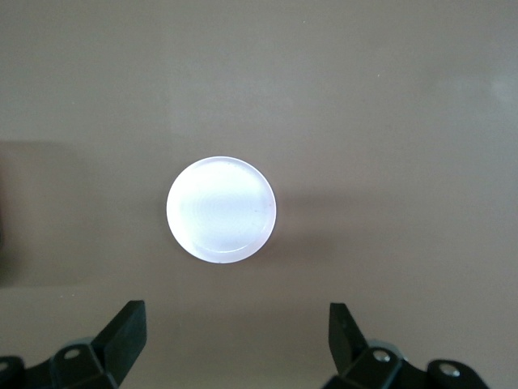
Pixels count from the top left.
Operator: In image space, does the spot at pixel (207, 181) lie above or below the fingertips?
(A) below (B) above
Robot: (B) above
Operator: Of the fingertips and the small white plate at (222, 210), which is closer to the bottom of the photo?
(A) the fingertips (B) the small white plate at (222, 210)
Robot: (A) the fingertips
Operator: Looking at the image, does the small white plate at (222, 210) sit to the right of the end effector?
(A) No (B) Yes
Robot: (A) No
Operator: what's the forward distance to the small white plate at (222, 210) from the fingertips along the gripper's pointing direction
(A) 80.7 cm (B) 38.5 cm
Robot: (B) 38.5 cm
